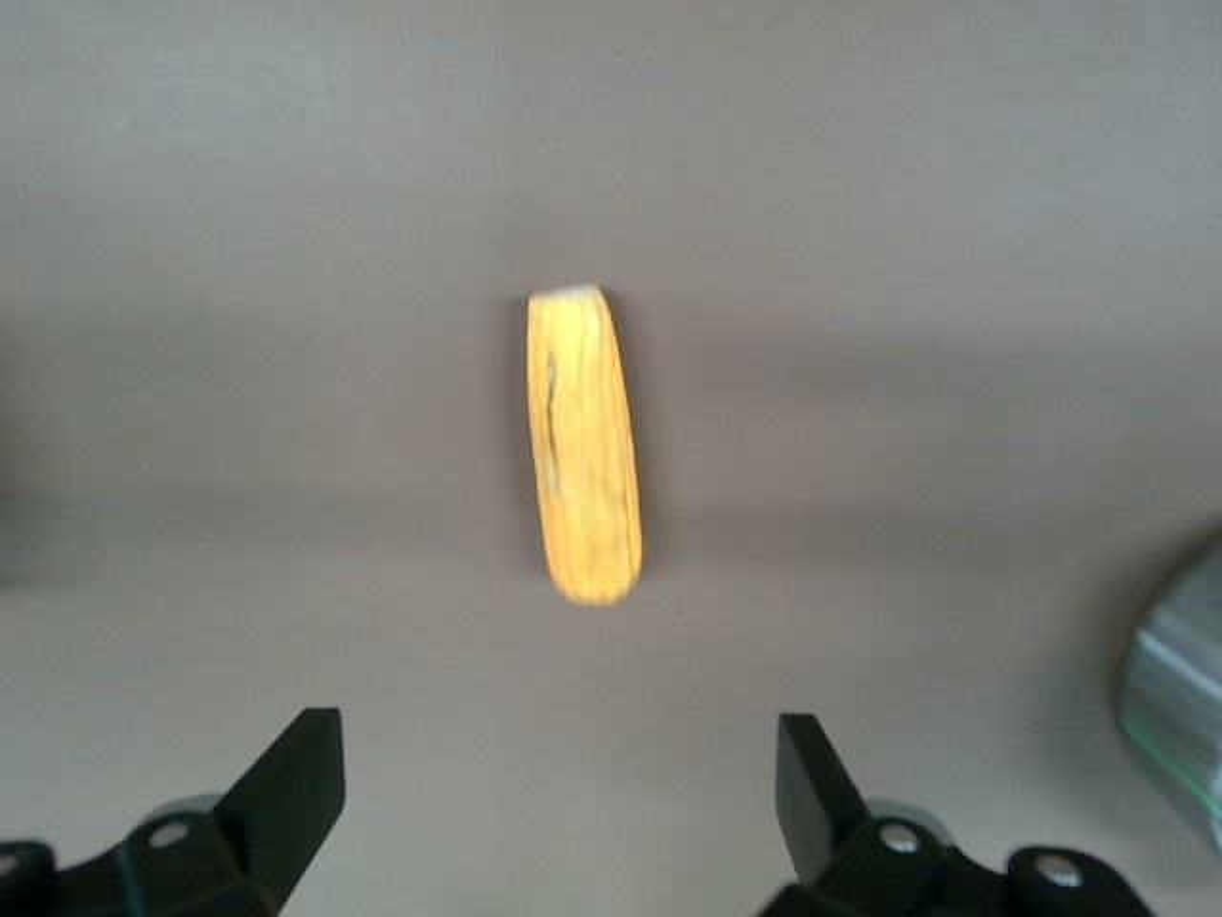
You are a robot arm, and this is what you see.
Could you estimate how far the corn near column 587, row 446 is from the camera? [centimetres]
34.7

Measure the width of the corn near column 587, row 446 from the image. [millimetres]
51

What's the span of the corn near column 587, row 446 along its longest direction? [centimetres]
15.7

